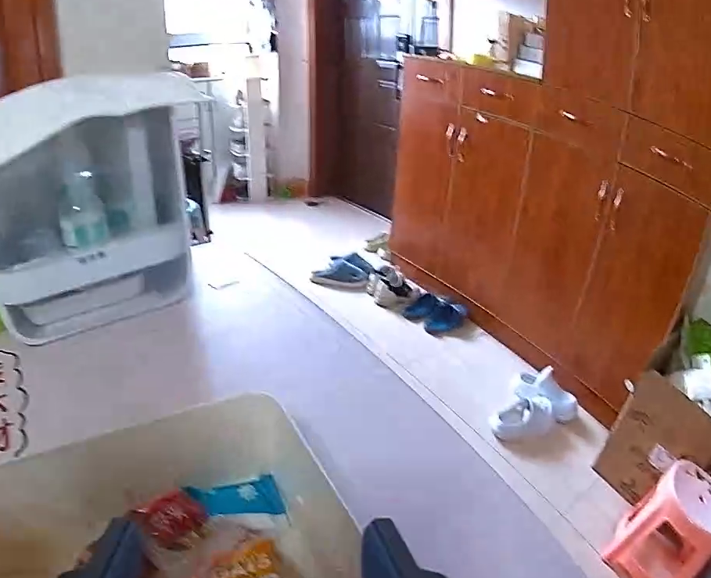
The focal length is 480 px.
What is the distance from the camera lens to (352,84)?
2905 mm

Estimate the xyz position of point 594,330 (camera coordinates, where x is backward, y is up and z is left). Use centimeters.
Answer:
(-149.1, -9.3, -82.3)

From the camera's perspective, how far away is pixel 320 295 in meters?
2.05

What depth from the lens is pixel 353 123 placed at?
3012 mm

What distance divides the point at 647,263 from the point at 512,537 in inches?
50.52

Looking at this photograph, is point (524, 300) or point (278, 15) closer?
point (524, 300)

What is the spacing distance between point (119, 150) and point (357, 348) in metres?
0.34

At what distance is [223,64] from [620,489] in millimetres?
3070

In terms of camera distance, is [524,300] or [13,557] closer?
[13,557]

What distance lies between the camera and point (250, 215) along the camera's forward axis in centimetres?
285.6

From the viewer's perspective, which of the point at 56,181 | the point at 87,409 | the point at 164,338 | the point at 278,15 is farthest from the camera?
the point at 278,15

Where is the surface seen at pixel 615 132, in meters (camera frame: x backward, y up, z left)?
(-1.276, 0.521, -0.815)

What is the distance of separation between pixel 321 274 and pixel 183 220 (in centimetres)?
163.9

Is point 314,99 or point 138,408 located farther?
point 314,99

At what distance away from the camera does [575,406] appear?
4.895ft

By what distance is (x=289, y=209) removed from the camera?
2.99 m

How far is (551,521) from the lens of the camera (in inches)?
45.09

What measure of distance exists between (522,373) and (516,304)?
0.835 feet

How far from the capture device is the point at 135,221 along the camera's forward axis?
49.1 cm

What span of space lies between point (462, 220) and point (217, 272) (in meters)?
1.41

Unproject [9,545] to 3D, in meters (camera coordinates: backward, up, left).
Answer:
(-0.232, -0.171, 0.238)

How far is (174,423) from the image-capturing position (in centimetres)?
28.7

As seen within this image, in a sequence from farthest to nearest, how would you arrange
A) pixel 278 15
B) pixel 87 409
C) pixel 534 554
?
pixel 278 15 > pixel 87 409 > pixel 534 554
